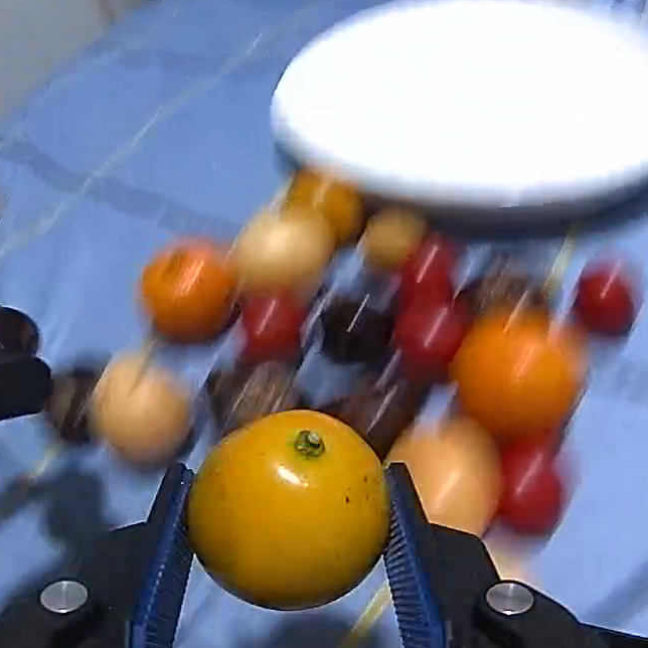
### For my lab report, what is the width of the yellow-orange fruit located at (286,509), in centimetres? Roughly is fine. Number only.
4

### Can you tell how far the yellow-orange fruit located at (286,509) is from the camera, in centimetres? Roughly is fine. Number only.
10

